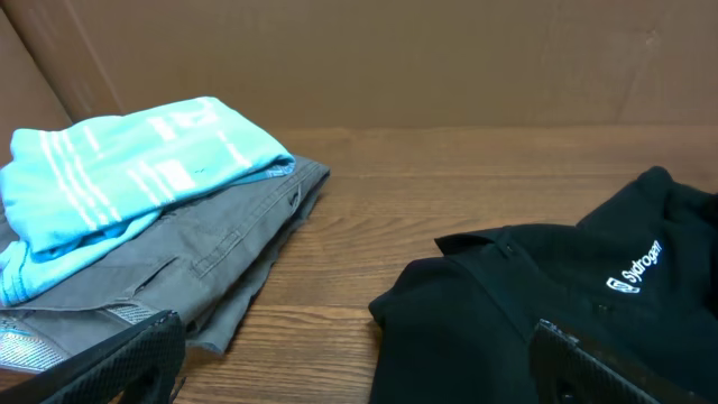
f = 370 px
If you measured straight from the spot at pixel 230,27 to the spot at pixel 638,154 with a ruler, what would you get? 60.2 centimeters
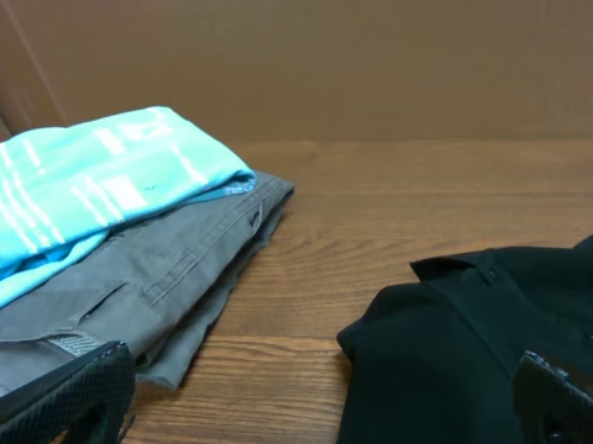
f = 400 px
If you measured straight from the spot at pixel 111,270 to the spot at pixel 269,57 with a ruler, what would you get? 37.9 centimeters
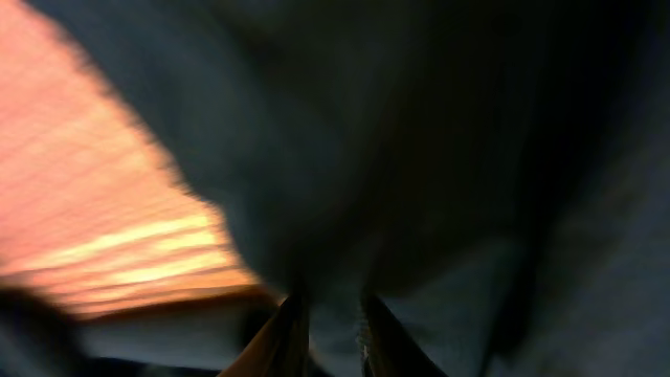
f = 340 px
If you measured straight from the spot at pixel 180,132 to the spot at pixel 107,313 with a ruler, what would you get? 10.3 centimeters
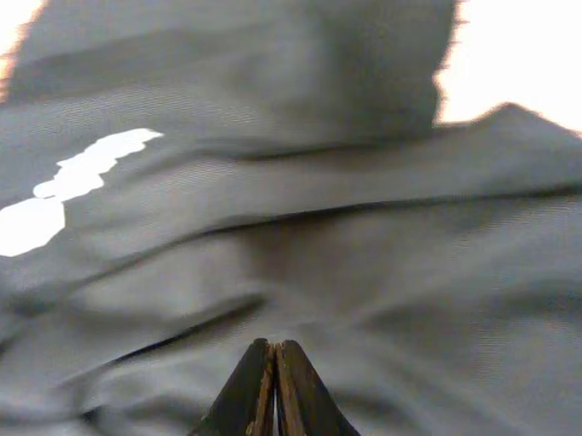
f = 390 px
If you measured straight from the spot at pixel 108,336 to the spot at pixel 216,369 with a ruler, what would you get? 6.0 centimeters
